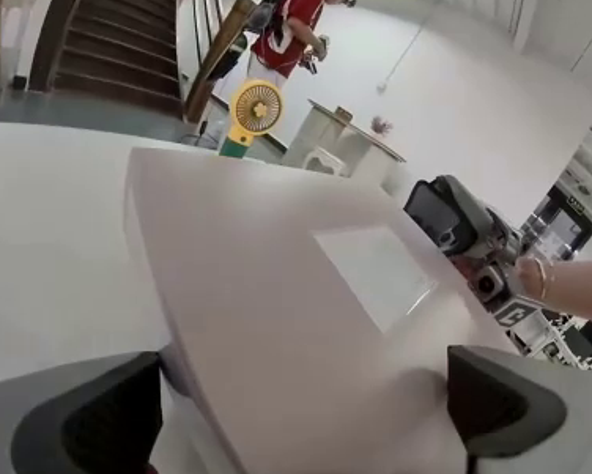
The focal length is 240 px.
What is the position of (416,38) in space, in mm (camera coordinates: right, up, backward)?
(1270, 2145, -1918)

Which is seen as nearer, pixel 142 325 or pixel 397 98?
pixel 142 325

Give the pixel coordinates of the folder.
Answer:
(290,301)

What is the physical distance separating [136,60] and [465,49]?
3.288 meters

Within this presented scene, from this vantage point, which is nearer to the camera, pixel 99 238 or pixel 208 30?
pixel 99 238

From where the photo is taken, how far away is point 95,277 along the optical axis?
0.136 meters

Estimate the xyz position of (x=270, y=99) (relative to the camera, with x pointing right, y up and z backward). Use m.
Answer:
(-0.039, 0.198, -0.314)

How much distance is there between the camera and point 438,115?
6.405 ft

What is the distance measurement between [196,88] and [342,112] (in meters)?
1.475

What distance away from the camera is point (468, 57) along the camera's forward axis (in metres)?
1.669

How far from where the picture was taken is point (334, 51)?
2.463 metres

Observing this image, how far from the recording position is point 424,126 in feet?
6.709

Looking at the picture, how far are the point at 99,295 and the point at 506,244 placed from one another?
0.364 meters

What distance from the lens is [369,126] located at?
93.34 inches

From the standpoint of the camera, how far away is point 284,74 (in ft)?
4.839

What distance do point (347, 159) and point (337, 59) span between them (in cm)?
134.7

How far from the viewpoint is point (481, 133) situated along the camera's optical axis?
1.747 m

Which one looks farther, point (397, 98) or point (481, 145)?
point (397, 98)
